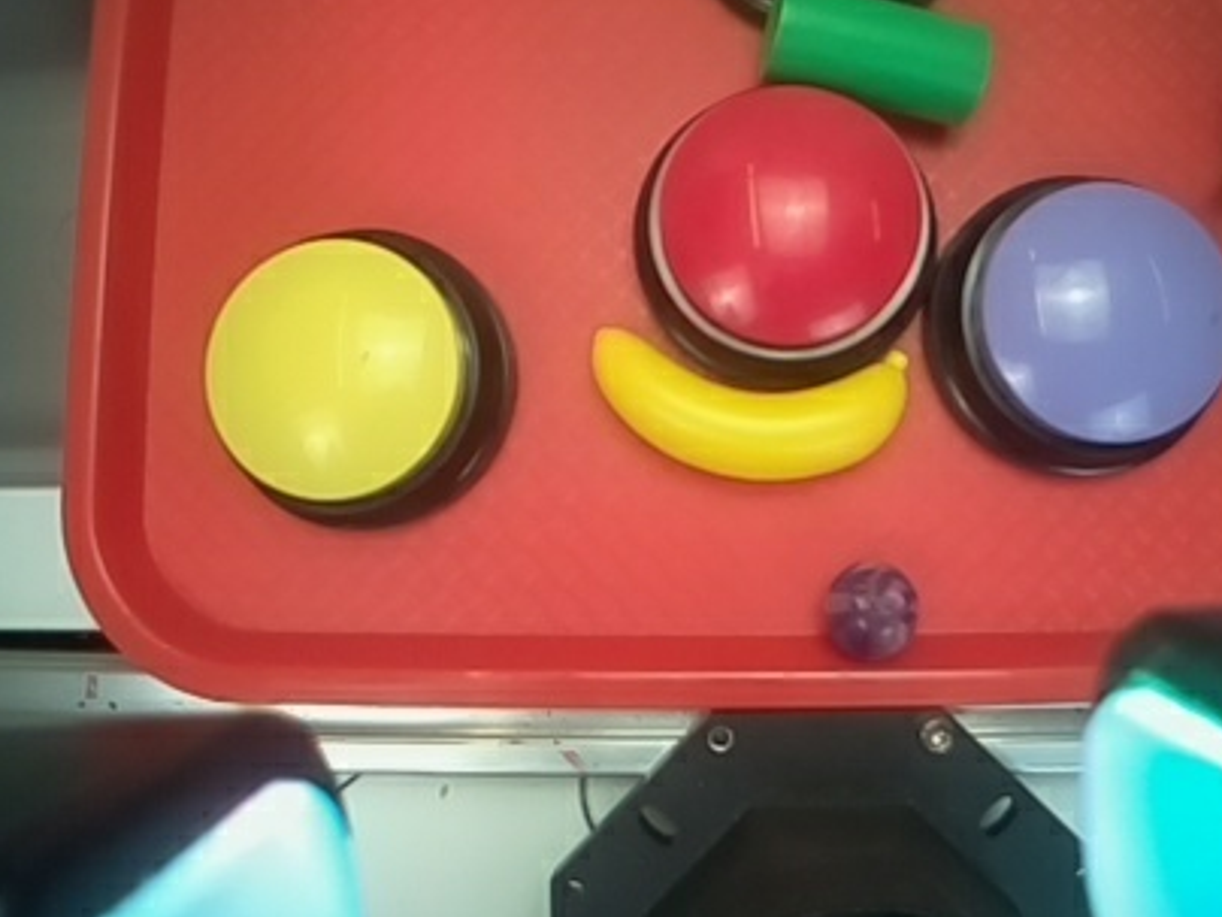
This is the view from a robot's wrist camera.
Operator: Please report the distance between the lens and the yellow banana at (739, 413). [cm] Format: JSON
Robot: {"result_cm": 26.8}
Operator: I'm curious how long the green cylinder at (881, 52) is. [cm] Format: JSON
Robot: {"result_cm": 6.2}
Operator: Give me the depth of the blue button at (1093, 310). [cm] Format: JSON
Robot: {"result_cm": 25.9}
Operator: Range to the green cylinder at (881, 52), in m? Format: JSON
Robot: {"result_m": 0.269}
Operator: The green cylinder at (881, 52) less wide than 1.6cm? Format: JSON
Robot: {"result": false}
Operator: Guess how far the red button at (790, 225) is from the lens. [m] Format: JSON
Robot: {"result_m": 0.259}
